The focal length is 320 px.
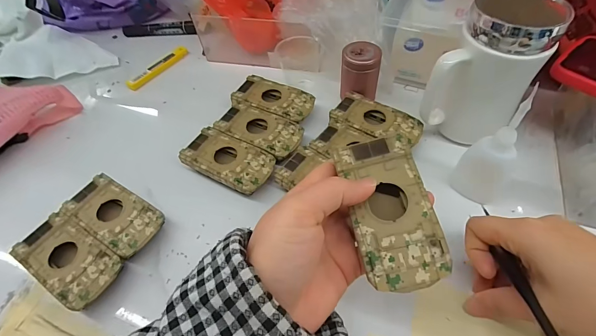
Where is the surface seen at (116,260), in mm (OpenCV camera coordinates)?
(-157, 80, 279)

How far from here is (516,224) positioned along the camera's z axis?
0.22 meters

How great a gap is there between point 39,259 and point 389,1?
456 mm

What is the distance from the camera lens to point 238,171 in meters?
0.32

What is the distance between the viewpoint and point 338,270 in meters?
0.21

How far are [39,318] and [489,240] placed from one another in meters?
0.37

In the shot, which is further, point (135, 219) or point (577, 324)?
point (135, 219)

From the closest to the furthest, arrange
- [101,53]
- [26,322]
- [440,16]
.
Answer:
[26,322] → [440,16] → [101,53]

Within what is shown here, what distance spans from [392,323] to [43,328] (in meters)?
0.29

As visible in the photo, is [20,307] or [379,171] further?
[20,307]

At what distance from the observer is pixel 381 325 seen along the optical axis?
255mm

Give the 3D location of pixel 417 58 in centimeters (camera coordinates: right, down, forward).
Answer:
(15.0, -13.7, 40.4)

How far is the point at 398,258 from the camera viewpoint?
0.19 meters

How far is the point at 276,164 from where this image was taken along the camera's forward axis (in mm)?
336

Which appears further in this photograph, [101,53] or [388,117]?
[101,53]

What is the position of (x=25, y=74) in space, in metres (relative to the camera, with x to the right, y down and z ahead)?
(-0.383, -0.131, 0.453)

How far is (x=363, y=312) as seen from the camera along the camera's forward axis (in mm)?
260

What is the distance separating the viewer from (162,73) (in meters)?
0.46

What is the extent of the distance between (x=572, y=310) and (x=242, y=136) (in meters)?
0.30

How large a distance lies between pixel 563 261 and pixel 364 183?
4.97 inches

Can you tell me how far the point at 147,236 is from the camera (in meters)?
0.29

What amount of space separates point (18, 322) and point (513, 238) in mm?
393

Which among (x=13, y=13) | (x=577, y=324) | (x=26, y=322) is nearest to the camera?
(x=577, y=324)
